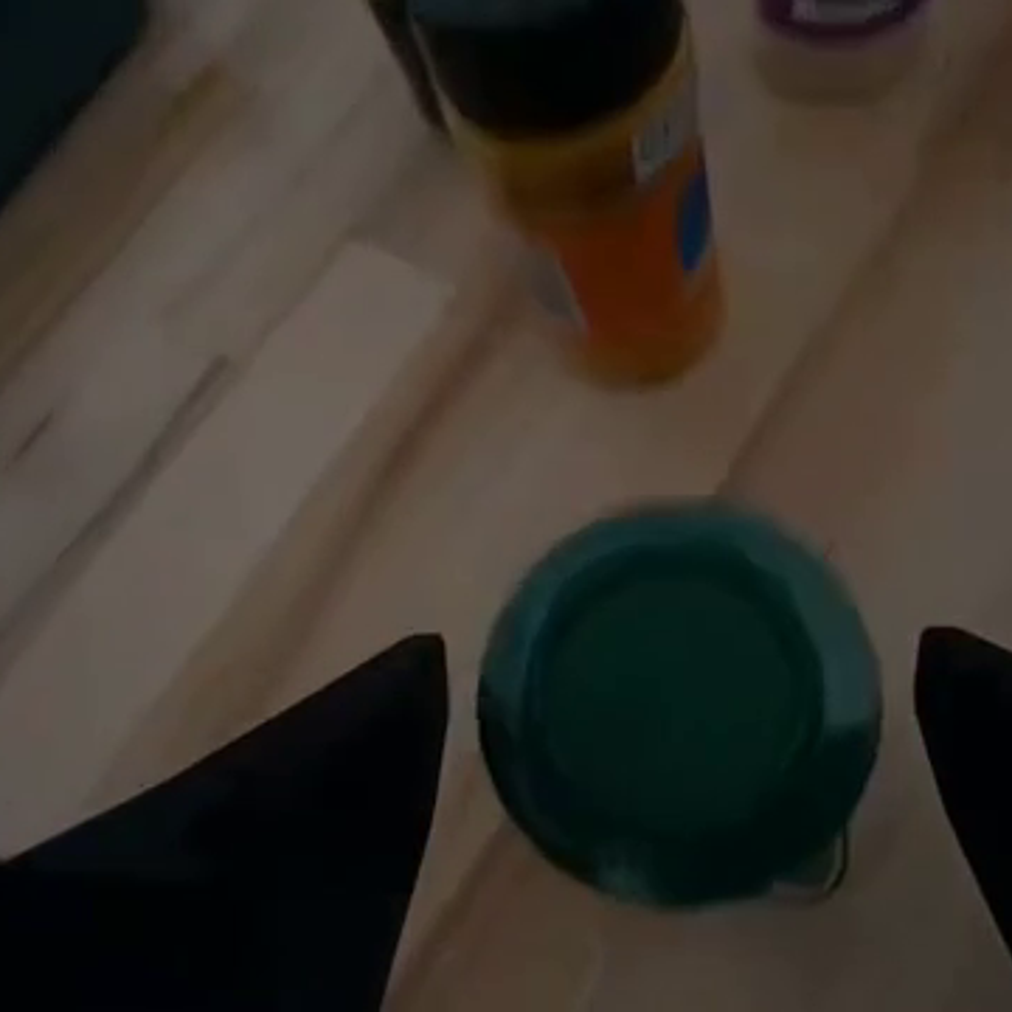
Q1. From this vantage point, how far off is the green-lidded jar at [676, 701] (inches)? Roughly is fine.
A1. It's 4 in away.

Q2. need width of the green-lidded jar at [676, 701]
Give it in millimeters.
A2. That'd be about 45 mm.

